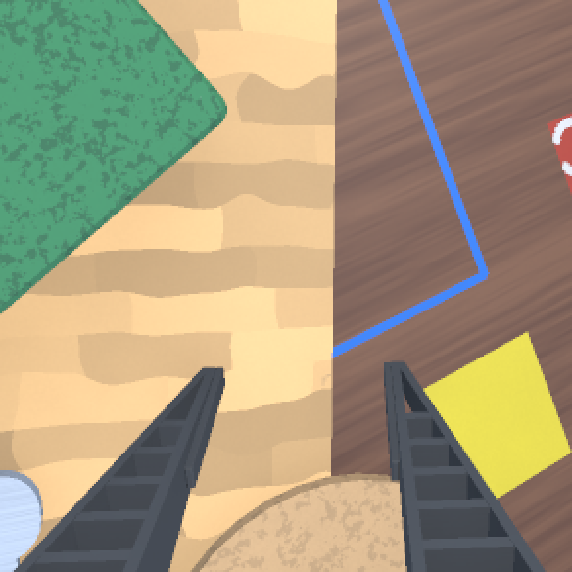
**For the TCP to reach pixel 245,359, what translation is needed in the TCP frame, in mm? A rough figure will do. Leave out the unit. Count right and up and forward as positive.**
[-14, +1, +5]

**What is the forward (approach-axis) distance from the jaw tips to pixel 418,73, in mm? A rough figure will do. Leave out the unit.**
38

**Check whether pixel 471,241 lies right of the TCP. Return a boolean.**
true

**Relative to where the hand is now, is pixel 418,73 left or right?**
right

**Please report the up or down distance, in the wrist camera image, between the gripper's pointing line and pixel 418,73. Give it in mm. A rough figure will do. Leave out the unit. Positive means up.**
+62

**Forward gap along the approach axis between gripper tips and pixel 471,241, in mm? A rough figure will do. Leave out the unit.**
30

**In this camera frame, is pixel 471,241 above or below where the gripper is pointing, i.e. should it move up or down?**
up

